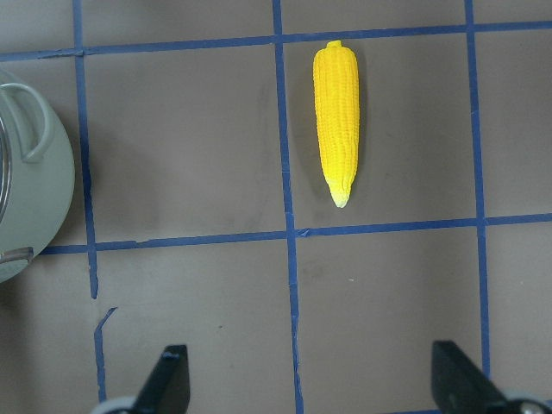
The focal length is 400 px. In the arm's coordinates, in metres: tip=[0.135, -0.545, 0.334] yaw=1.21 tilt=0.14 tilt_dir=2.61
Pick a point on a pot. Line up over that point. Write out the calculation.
Pot: pixel (37, 164)
Spot straight below the gripper: (284, 264)
Gap right in the image: about -0.235 m
Gap up in the image: about 0.113 m
Image right, in the arm's axes = (cos(yaw), sin(yaw)) = (cos(1.21), sin(1.21)) = (0.353, 0.936)
Image up, in the arm's axes = (-sin(yaw), cos(yaw)) = (-0.936, 0.353)
Move = gap right * image right + gap up * image up = -0.235 * (0.353, 0.936) + 0.113 * (-0.936, 0.353) = (-0.189, -0.180) m
Target = tip + move = (0.135, -0.545) + (-0.189, -0.180) = (-0.054, -0.725) m
Length of the move = sqrt((-0.189)^2 + (-0.180)^2) = 0.261 m
Already lined up (within 0.02 m)? 0.261 >= 0.02, so no
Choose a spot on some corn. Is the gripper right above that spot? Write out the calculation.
Corn: pixel (334, 68)
Spot straight below the gripper: (284, 264)
Gap right in the image: about 0.059 m
Gap up in the image: about 0.221 m
Image right, in the arm's axes = (cos(yaw), sin(yaw)) = (cos(1.21), sin(1.21)) = (0.353, 0.936)
Image up, in the arm's axes = (-sin(yaw), cos(yaw)) = (-0.936, 0.353)
Move = gap right * image right + gap up * image up = 0.059 * (0.353, 0.936) + 0.221 * (-0.936, 0.353) = (-0.186, 0.133) m
Target = tip + move = (0.135, -0.545) + (-0.186, 0.133) = (-0.051, -0.412) m
Length of the move = sqrt((-0.186)^2 + 0.133^2) = 0.229 m
Lined up (within 0.02 m)? 0.229 >= 0.02, so no
